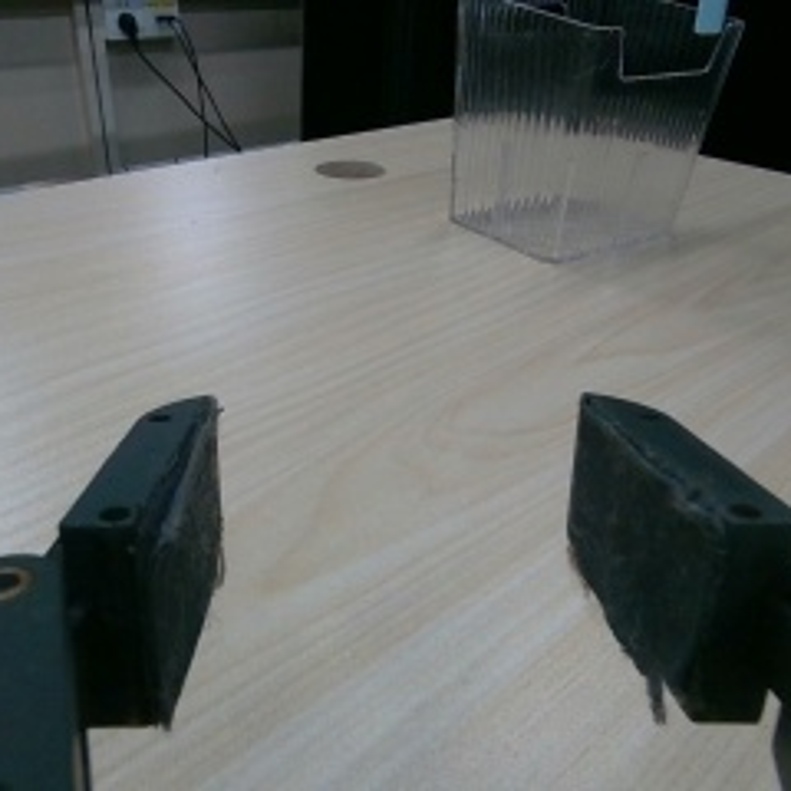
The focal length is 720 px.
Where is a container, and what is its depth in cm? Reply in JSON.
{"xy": [591, 126], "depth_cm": 31.1}
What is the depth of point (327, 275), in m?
0.331
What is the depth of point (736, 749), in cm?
14.0
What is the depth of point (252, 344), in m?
0.272
